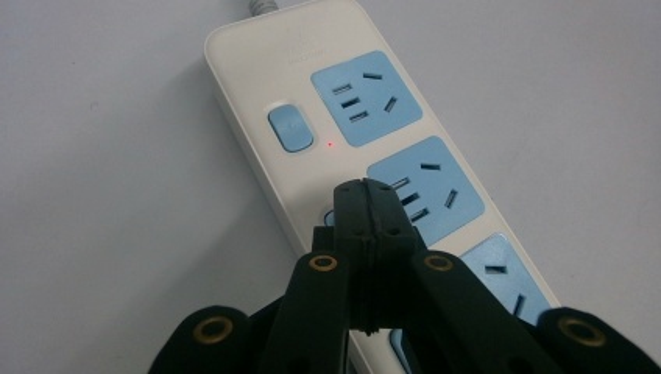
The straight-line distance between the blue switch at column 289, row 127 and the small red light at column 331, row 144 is 1.6 centimeters.
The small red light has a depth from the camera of 12.0 centimeters.
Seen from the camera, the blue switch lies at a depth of 12.0 centimeters.
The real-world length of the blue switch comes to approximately 1.8 centimeters.
